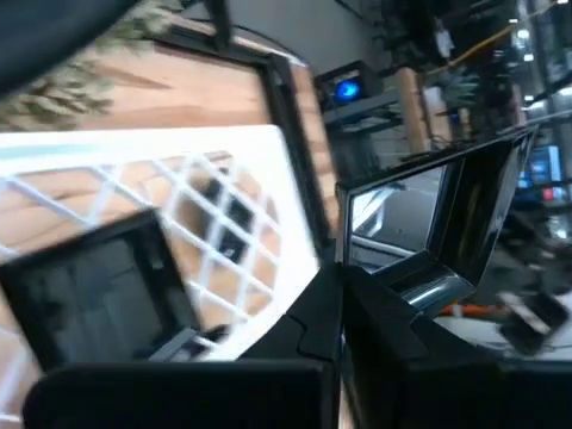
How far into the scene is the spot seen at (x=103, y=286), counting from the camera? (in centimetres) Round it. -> 16 cm
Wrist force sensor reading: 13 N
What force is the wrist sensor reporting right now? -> The wrist force sensor is reporting 13 N.
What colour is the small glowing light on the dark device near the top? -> Blue.
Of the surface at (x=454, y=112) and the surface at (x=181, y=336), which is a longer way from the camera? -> the surface at (x=454, y=112)
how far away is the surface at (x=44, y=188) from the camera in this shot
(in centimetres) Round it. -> 16 cm
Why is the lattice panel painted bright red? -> The lattice panel is actually white, not red.
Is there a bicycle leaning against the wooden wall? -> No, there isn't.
